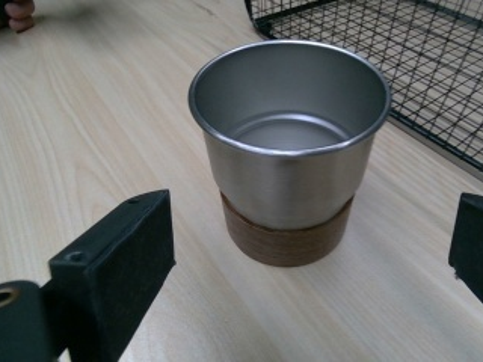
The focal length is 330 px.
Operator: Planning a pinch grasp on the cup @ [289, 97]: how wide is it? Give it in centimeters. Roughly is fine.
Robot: 7 centimeters
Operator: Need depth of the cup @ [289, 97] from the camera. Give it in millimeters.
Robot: 176 millimeters
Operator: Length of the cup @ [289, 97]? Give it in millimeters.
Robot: 105 millimeters
